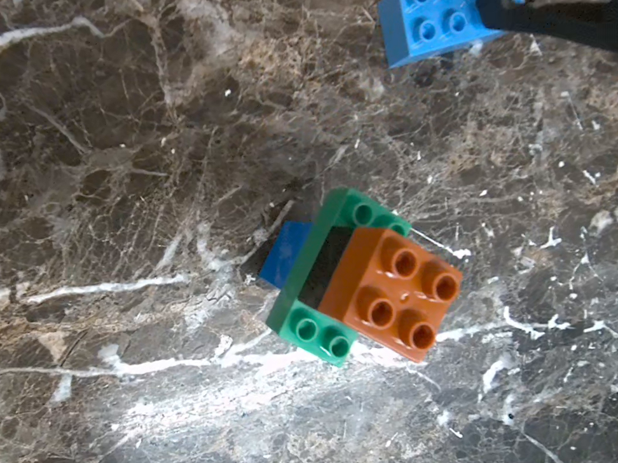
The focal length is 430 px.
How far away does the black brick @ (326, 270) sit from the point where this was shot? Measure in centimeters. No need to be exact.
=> 17
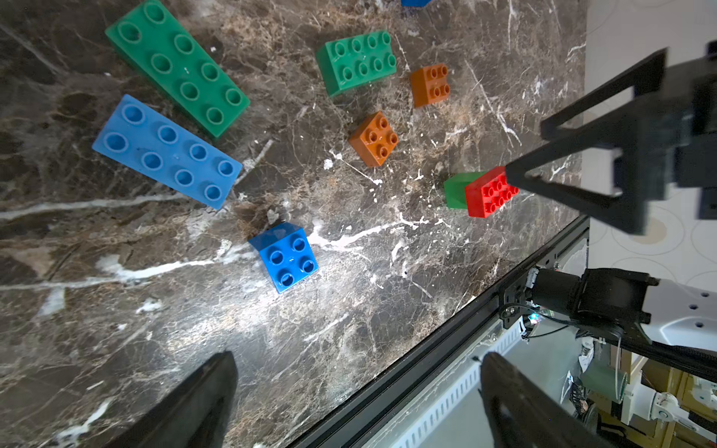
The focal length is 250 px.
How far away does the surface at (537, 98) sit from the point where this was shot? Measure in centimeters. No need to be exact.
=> 41
